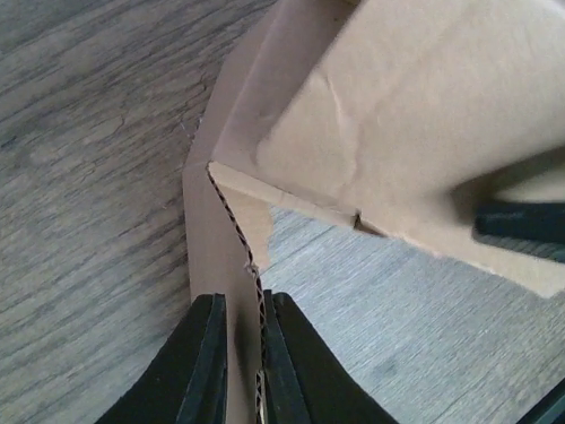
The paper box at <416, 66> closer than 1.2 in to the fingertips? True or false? False.
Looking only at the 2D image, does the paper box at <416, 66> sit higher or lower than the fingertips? Higher.
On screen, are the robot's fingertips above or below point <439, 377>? Above.
